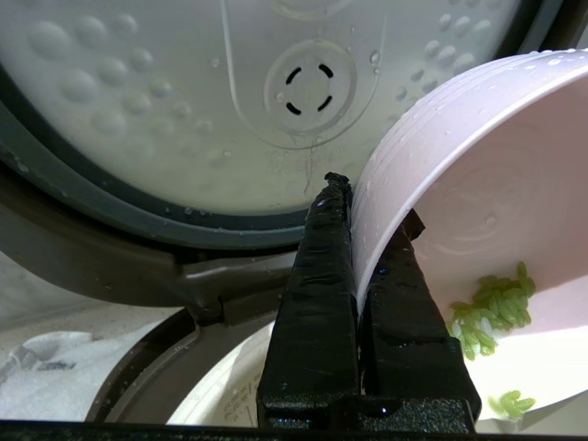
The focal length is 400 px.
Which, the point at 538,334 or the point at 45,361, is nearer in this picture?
the point at 538,334

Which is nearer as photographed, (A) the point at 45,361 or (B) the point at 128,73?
(B) the point at 128,73

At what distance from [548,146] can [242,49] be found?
13.7 cm

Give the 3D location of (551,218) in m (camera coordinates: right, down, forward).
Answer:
(0.111, -0.001, 0.166)

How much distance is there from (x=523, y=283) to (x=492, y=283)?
1.3 centimetres

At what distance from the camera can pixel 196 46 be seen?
0.594ft

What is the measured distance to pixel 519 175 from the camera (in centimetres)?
15.7

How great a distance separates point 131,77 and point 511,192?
0.172 m

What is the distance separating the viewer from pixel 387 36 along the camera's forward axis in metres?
0.204

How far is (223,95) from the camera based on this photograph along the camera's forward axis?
19.8 cm

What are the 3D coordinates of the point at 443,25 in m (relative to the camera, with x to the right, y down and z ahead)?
(0.080, -0.104, 0.209)

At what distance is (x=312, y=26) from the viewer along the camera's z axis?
18.9 centimetres

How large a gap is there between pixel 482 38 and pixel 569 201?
0.111 meters

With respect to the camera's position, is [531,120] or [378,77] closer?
[531,120]

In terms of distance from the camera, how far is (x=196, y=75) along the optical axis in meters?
0.189

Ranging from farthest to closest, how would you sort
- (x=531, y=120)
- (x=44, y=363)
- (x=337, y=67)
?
(x=44, y=363) > (x=337, y=67) > (x=531, y=120)

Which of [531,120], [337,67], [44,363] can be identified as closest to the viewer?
[531,120]

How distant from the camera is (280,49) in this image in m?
0.191

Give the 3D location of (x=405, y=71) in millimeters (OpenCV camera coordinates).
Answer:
(61, -82, 218)

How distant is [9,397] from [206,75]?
1.067 ft

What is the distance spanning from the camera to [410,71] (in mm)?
220

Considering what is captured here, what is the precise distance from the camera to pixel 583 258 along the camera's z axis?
0.545ft

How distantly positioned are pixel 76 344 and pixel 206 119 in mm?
303
